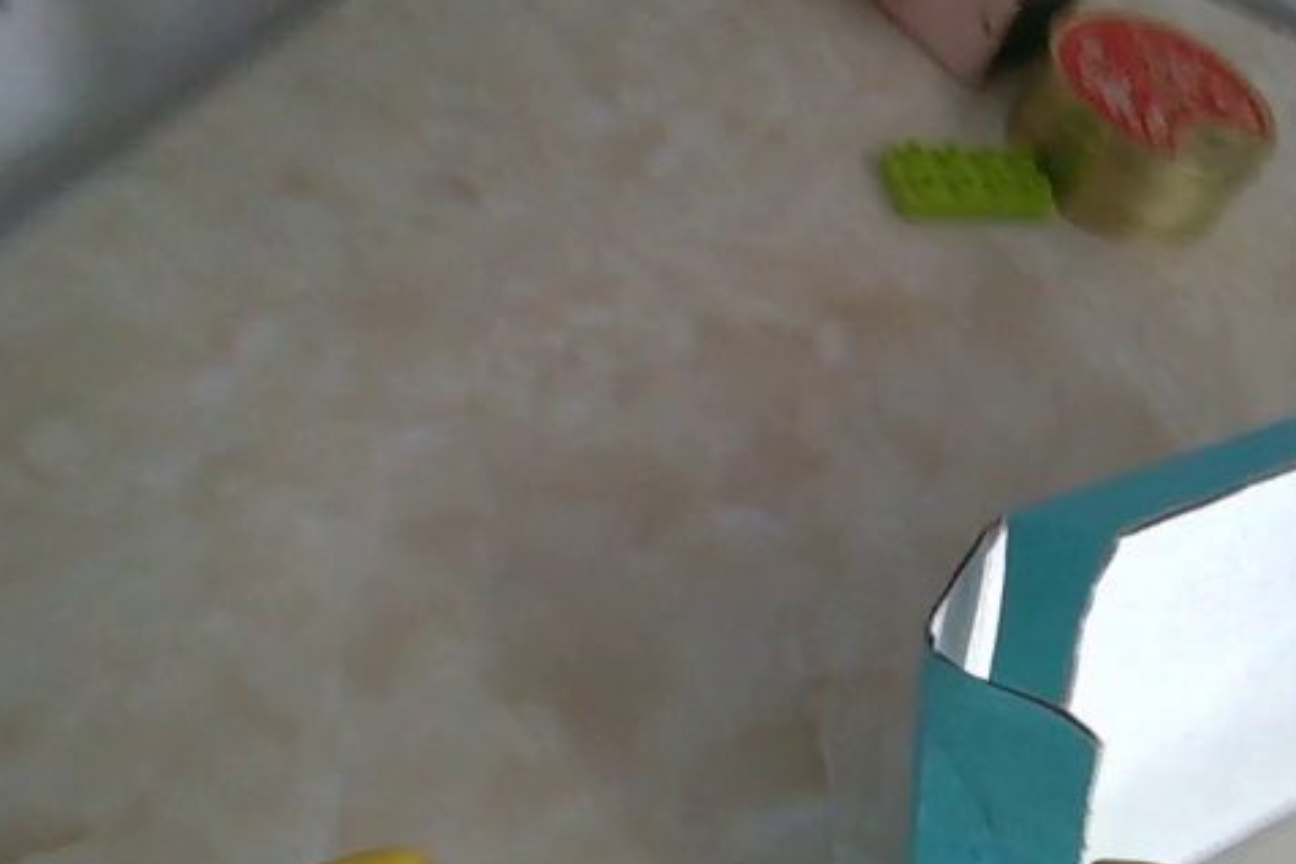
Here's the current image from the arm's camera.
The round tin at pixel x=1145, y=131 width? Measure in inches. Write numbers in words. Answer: Four inches
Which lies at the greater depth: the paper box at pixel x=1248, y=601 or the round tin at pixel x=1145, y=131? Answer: The round tin
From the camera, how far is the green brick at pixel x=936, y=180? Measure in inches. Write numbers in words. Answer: Fifteen inches
